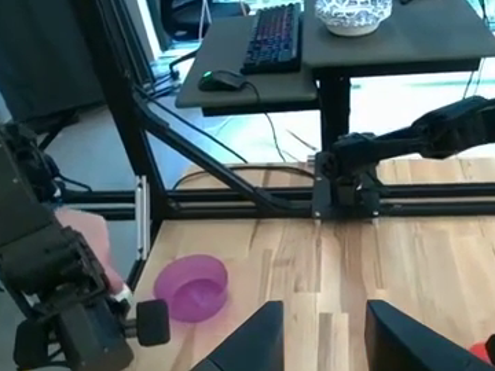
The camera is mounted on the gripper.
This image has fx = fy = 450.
The true width of the pink bowl is 11.6 centimeters.
Looking through the camera, the pink bowl is about 76.7 centimeters away.
